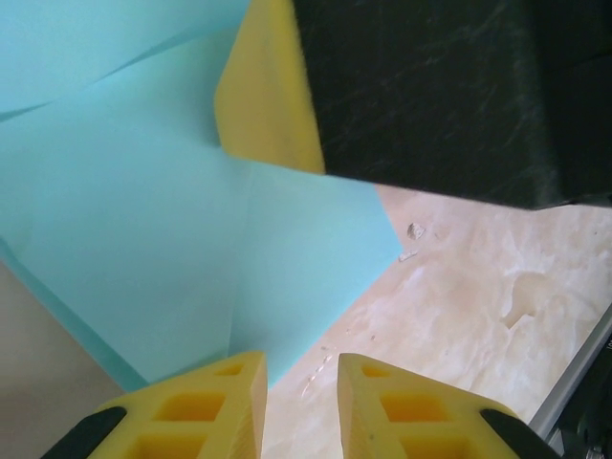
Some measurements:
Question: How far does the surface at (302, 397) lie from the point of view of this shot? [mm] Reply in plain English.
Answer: Depth: 120 mm.

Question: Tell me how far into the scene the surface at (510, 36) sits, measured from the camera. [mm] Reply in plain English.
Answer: Its depth is about 44 mm.

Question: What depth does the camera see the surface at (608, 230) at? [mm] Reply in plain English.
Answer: I'd estimate 269 mm.

